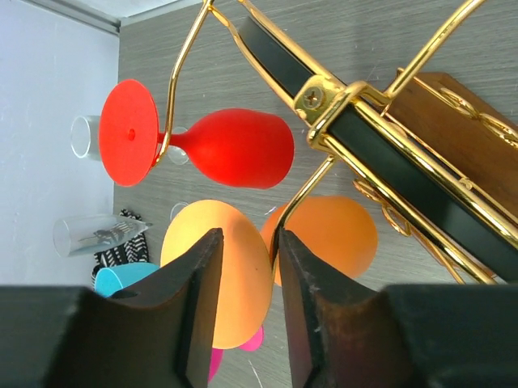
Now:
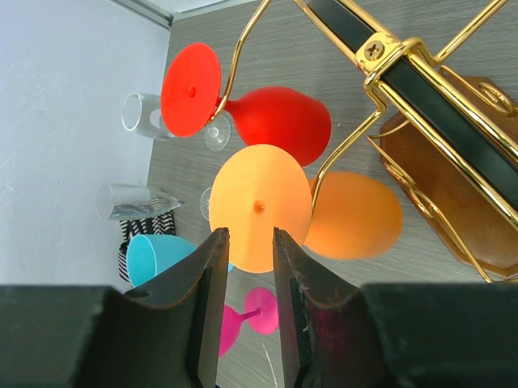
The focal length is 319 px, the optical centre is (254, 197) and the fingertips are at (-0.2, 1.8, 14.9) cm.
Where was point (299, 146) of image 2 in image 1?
[259, 173]
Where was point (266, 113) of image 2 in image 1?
[220, 142]
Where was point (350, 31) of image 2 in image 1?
[286, 72]
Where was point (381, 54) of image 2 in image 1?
[322, 104]
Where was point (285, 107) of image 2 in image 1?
[240, 133]
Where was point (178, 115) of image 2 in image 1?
[119, 160]
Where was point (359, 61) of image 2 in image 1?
[299, 111]
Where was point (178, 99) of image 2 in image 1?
[117, 141]
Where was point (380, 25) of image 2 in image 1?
[318, 66]
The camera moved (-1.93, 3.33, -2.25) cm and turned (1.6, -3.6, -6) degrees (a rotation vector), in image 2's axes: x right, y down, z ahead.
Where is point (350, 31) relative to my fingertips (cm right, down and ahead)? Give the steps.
Match in image 1: (286, 72)
Lens distortion: small
With the camera's turn undone = (286, 72) rotated by (-1.6, 3.6, 6) degrees = (318, 86)
Parallax in y = 86 − 31 = 55 px
Pixels from centre = 86 − 197 = -111 px
Depth = (focal length × move down − pixels from centre × move ahead) / parallax = (319 × 3.33 − (-111) × (-2.25)) / 55 = (1062.27 − 249.75) / 55 = 812.52 / 55 = 14.8 cm
Right of the camera ≈ 4.4 cm
Down from the camera ≈ -7.9 cm
From the fingertips = (right, down, depth) − fingertips = (4.4, -7.9, 14.8) − (-0.2, 1.8, 14.9) = (4.6, -9.7, -0.1) cm
Would the fingertips close on that exact spot? no
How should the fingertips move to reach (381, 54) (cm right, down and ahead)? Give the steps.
Match in image 1: (322, 104)
Lens distortion: small
With the camera's turn undone = (322, 104) rotated by (-1.6, 3.6, 6) degrees = (352, 121)
Parallax in y = 121 − 54 = 67 px
Pixels from centre = 121 − 197 = -76 px
Depth = (focal length × move down − pixels from centre × move ahead) / parallax = (319 × 3.33 − (-76) × (-2.25)) / 67 = (1062.27 − 171) / 67 = 891.27 / 67 = 13.3 cm
Right of the camera = (x − centre x) × depth / focal length = (381 − 254) × 13.3 / 319 = 5.3 cm
Down from the camera = (y − centre y) × depth / focal length = (54 − 197) × 13.3 / 319 = -6.0 cm
From the fingertips = (right, down, depth) − fingertips = (5.3, -6.0, 13.3) − (-0.2, 1.8, 14.9) = (5.5, -7.8, -1.6) cm
Would the fingertips close on that exact spot? no
